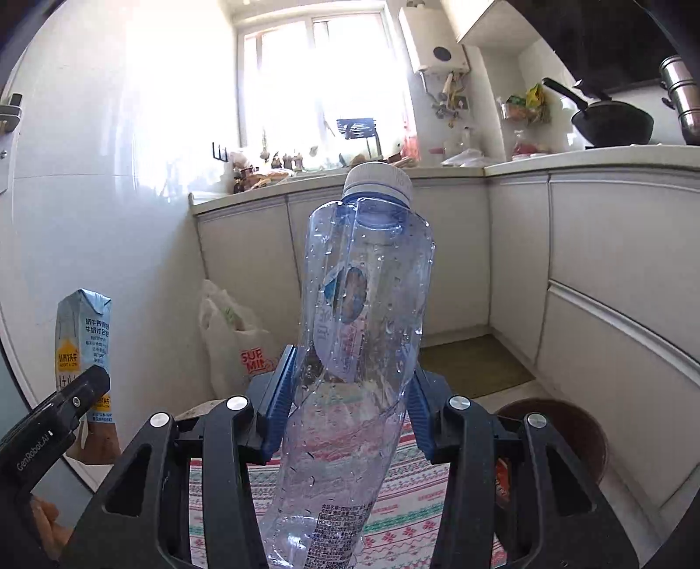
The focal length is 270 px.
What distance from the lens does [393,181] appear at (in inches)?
4.95

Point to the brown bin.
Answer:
[569, 429]

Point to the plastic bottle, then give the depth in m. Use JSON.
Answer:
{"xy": [359, 332], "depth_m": 0.095}

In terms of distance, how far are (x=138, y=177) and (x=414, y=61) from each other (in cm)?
153.9

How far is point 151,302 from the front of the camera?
652 mm

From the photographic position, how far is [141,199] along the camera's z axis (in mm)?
614

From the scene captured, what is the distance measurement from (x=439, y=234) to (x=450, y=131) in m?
0.84

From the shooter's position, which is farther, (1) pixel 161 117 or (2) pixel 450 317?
(2) pixel 450 317

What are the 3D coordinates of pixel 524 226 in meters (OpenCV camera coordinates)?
(0.581, -0.196, 0.750)

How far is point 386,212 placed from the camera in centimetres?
10.2

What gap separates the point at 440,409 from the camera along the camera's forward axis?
0.250ft

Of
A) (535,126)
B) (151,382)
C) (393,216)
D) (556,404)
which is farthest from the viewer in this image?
(535,126)

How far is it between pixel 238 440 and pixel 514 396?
3.207 feet

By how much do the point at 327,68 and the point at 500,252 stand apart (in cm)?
154.1

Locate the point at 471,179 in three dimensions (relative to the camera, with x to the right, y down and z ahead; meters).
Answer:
(0.481, -0.422, 0.937)

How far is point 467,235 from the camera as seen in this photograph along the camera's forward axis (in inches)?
39.33

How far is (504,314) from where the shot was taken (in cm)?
96.6

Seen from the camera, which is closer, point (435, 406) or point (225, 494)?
point (225, 494)

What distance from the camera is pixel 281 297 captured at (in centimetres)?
104.4
